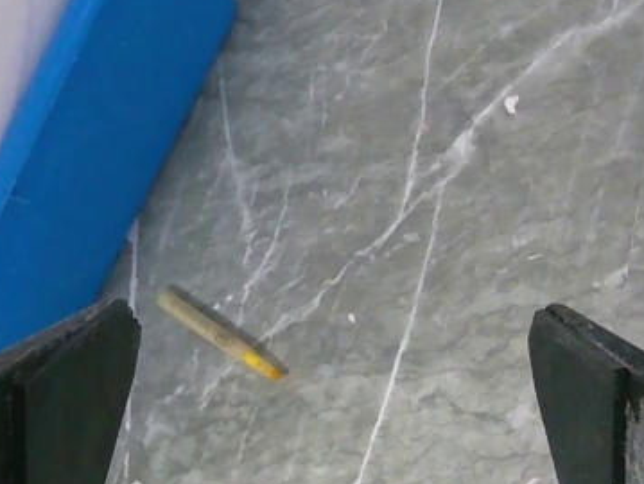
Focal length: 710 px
Input: Looking at this photo, what's the depth of the surface at (424, 212)? Tell me briefly.
Output: 37.3cm.
Input: Estimate the true distance between the surface at (284, 257) and the surface at (110, 151). Answer in a sentence.
Output: That's roughly 11.8cm.
Input: The surface at (592, 307) — depth? Tell me briefly.
Output: About 32.0cm.
Input: distance between the surface at (101, 450) and the surface at (592, 307)? Answer in a sentence.
Output: The distance is about 25.1cm.
Input: Give me the depth of the surface at (230, 449). Tell me briefly.
Output: Maybe 40.8cm.
Input: Which of these two is further from the camera: the surface at (101, 450), the surface at (485, 160)? Tell me briefly.
Output: The surface at (485, 160), by depth.
